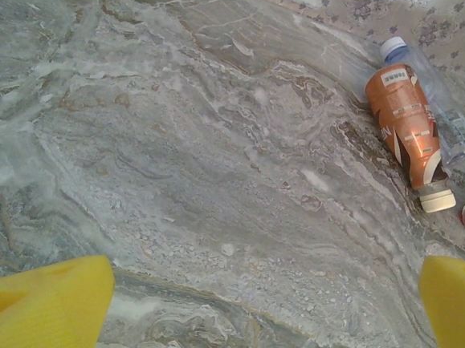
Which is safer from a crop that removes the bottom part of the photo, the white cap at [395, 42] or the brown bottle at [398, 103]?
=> The white cap
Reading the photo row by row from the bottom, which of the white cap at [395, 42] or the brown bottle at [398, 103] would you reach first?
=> The brown bottle
